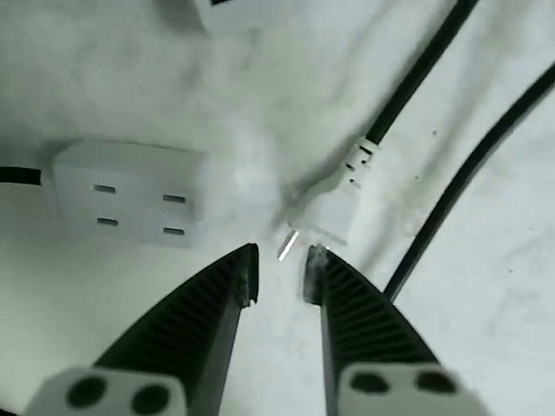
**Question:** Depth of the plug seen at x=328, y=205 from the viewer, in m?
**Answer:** 0.146

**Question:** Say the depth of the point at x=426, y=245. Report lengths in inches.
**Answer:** 6.1

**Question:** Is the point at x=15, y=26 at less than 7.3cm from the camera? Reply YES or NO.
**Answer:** NO

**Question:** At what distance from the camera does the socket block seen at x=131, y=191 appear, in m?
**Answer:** 0.128

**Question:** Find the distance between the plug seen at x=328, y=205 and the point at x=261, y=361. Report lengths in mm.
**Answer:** 93

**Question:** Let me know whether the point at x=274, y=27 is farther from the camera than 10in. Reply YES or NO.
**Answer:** NO

